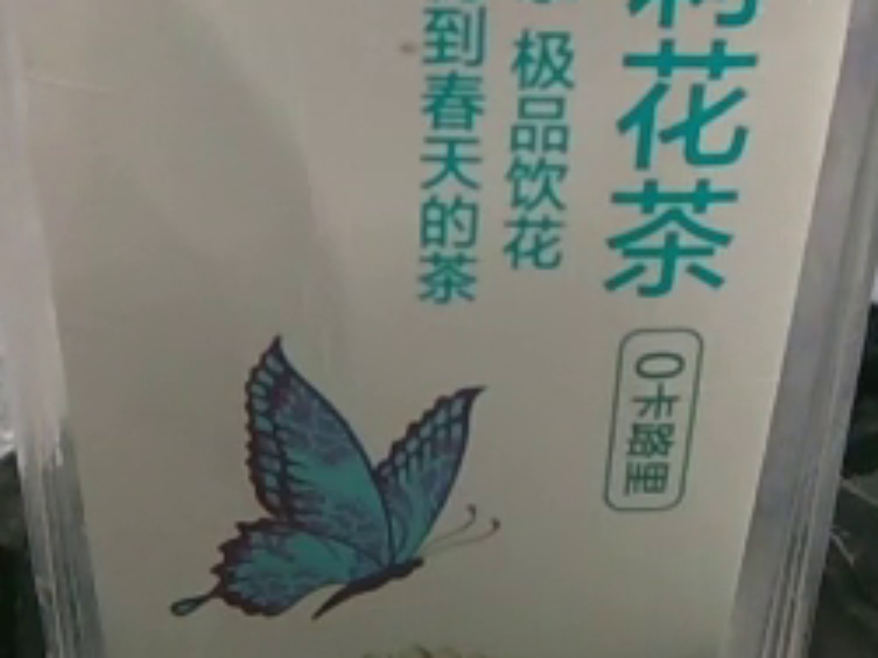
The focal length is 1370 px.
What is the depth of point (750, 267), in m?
0.077
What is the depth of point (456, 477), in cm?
8.0
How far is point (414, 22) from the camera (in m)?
0.068
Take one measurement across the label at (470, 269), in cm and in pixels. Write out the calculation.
Actual size ≈ 4.2 cm
Opposite edges: (54, 269), (795, 269)
Size in the image = 795 - 54 = 741 px
